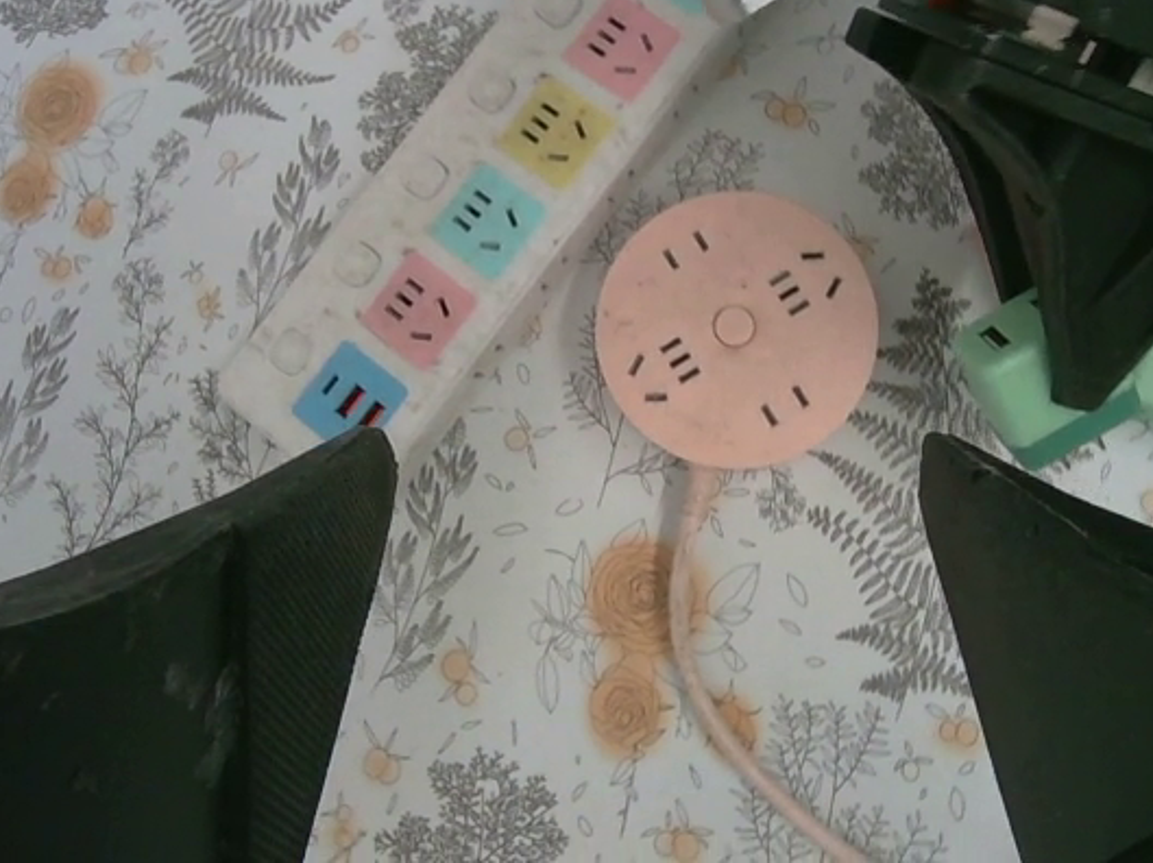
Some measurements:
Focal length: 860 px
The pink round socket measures 9.9cm across.
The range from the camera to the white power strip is 32.0cm.
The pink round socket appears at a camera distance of 30.4cm.
